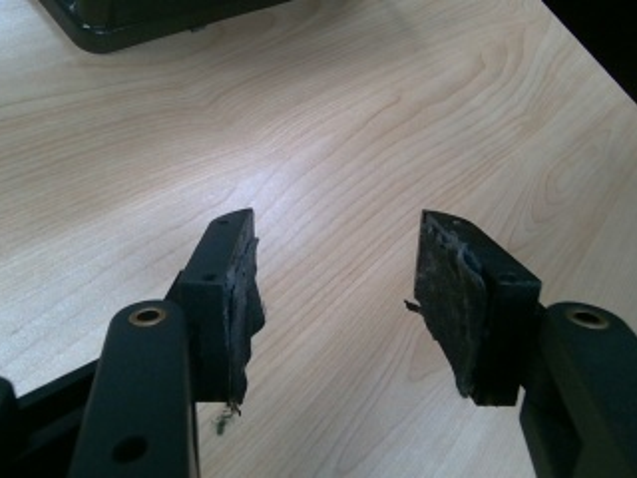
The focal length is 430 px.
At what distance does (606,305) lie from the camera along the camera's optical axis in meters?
0.32

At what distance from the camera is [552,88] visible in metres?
0.43

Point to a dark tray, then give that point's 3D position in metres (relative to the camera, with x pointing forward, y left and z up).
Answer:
(120, 26), at (0.213, 0.101, 0.108)

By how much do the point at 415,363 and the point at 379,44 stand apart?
0.23 metres

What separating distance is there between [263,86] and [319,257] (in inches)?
4.37

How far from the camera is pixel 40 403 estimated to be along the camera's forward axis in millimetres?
63

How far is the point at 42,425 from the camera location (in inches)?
2.47

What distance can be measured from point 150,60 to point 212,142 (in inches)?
2.27

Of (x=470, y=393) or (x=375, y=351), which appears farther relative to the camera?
(x=375, y=351)

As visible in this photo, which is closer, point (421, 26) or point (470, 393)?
point (470, 393)

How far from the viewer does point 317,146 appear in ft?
0.84

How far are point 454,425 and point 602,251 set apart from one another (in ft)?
0.70

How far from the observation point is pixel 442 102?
33.3 cm

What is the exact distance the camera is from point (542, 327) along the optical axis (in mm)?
74

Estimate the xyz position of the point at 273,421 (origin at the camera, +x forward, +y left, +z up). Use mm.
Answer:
(178, 19, -76)

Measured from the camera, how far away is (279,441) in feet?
0.58

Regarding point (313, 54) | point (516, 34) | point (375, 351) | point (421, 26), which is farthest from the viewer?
point (516, 34)

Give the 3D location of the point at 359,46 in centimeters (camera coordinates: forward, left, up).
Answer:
(31.6, -2.9, 14.0)
